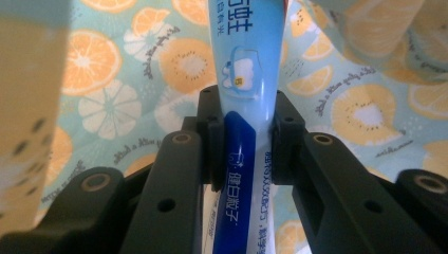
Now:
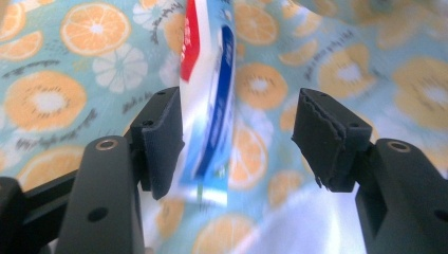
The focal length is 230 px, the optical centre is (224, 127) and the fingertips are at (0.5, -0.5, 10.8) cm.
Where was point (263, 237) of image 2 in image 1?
out of view
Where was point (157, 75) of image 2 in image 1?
[153, 117]
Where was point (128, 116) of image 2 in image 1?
[122, 166]
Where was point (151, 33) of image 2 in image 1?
[145, 65]
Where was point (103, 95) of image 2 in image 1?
[91, 144]
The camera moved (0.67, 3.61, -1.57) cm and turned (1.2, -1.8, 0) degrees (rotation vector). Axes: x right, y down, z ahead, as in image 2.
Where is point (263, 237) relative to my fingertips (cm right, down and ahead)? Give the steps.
In image 1: out of view, so can't triangulate
Depth ≈ 15.7 cm
Right of the camera = (x − centre x) × depth / focal length = (263 − 224) × 15.7 / 230 = 2.7 cm
Down from the camera = (y − centre y) × depth / focal length = (237 − 127) × 15.7 / 230 = 7.5 cm
From the fingertips = (right, down, depth) − fingertips = (2.7, 7.5, 15.7) − (0.5, -0.5, 10.8) = (2.2, 8.0, 4.9) cm
Between the fingers? no
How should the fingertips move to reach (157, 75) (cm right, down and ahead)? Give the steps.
In image 1: (153, 117)
Lens distortion: small
Without the rotation = (153, 117) rotated by (-1.2, 1.8, 0) degrees = (161, 122)
Parallax in y = 122 − 75 = 47 px
Pixels from centre = 122 − 127 = -5 px
Depth = (focal length × move down − pixels from centre × move ahead) / parallax = (230 × 3.61 − (-5) × (-1.57)) / 47 = (830.3 − 7.85) / 47 = 822.45 / 47 = 17.5 cm
Right of the camera = (x − centre x) × depth / focal length = (157 − 224) × 17.5 / 230 = -5.1 cm
Down from the camera = (y − centre y) × depth / focal length = (75 − 127) × 17.5 / 230 = -4.0 cm
From the fingertips = (right, down, depth) − fingertips = (-5.1, -4.0, 17.5) − (0.5, -0.5, 10.8) = (-5.6, -3.5, 6.7) cm
Between the fingers? no
